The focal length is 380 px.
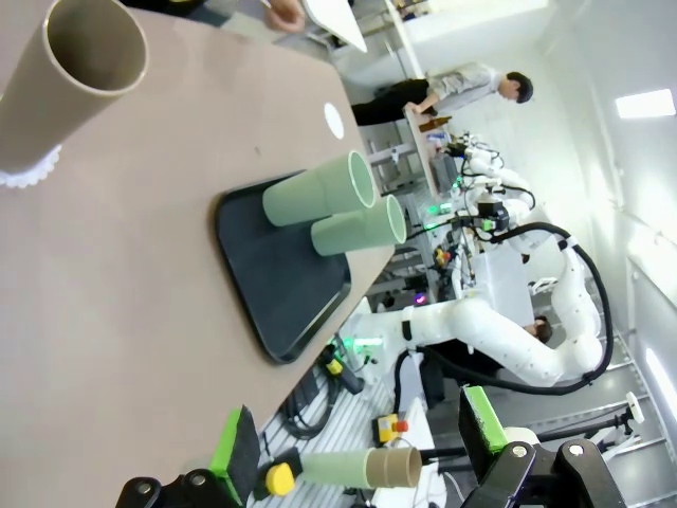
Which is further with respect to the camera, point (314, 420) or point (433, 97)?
point (433, 97)

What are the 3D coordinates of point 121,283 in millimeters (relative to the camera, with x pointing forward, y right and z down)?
(341, -214, 22)

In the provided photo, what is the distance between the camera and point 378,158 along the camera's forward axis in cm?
227.8

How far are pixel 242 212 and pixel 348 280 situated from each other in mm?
317

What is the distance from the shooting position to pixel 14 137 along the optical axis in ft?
0.647

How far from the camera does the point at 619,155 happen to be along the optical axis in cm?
295.1

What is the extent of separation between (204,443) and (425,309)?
76.4cm

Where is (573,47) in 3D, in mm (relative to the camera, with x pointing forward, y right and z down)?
(2986, 2423, -2192)

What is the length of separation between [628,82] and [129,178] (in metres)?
3.597

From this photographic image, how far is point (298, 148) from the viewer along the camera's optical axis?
743 mm

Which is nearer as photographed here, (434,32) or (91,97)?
(91,97)

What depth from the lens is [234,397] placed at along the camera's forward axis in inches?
17.55

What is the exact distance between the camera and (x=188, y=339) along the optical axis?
0.406 m

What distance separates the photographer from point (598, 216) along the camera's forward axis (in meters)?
3.863

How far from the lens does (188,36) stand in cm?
49.1

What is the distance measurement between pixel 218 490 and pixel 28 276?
283 mm

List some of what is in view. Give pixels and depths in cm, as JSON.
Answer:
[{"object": "tray", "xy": [287, 297], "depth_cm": 60.1}, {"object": "tan cup", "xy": [63, 79], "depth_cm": 16.0}]

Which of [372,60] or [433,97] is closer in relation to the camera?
[433,97]
